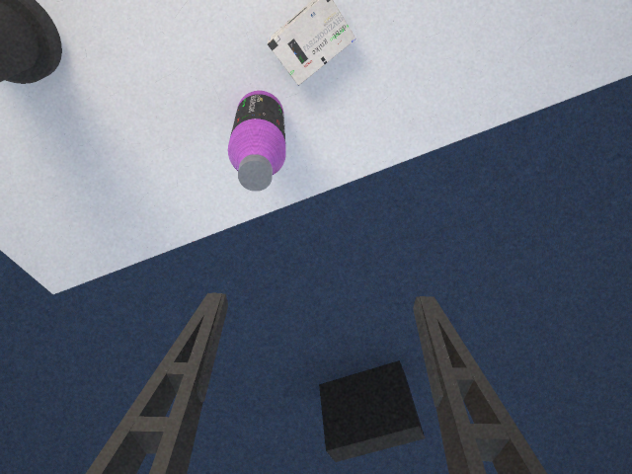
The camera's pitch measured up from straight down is 37°.
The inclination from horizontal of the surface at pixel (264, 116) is 90°.
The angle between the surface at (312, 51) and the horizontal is 0°.
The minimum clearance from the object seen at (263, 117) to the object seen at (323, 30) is 1.3 inches.
